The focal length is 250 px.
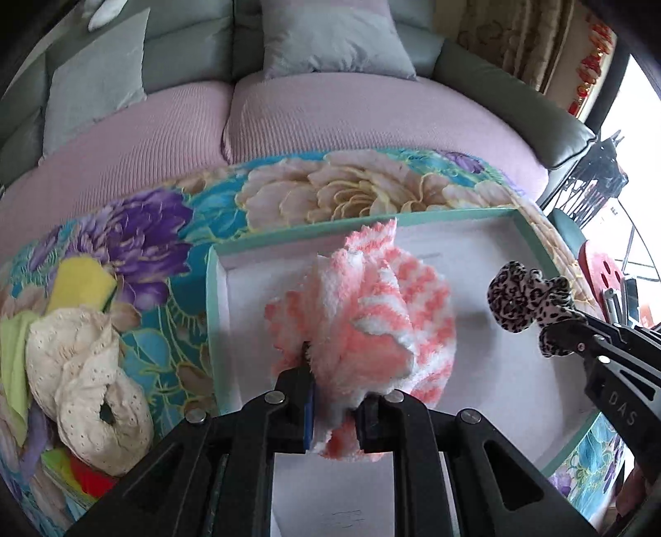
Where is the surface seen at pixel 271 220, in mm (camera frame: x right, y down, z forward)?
(-49, -55, 208)

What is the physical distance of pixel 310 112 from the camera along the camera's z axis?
1.098 ft

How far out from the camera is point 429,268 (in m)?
0.16

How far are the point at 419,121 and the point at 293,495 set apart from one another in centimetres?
51.2

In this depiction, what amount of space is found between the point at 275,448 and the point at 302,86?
0.56 m

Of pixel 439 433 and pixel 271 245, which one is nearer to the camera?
pixel 439 433

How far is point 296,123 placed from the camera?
0.32 m

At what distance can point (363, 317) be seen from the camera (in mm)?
87

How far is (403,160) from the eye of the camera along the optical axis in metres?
0.28

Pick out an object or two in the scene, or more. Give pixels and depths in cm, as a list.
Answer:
- pink-and-white striped cloth (364, 326): 8.5 cm

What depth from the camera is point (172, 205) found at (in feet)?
0.69

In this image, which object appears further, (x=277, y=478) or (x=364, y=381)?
(x=277, y=478)

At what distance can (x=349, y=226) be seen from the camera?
0.18 metres

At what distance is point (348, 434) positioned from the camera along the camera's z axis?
83mm

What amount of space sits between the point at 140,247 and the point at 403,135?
1.246 feet

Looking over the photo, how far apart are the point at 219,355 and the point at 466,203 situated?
0.914 ft

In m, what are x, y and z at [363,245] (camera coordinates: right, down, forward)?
(0.020, -0.022, 0.146)

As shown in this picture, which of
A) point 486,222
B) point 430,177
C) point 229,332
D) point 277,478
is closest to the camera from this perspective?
point 277,478
